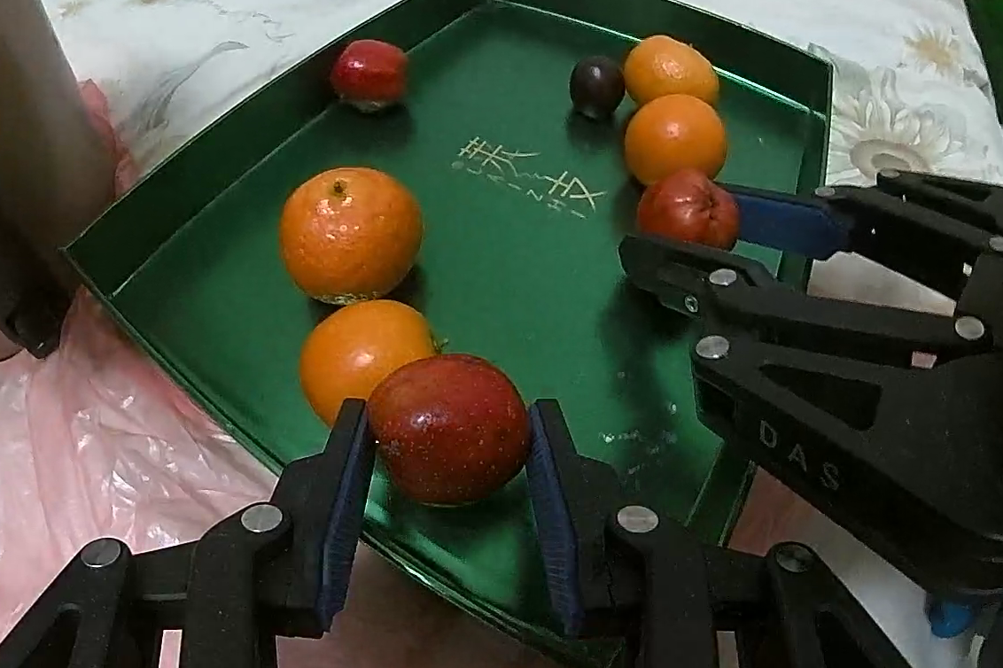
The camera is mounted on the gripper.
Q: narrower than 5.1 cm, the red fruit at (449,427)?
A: yes
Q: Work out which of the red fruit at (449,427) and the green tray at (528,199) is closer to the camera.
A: red fruit
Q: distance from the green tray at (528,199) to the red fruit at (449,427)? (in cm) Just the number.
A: 12.6
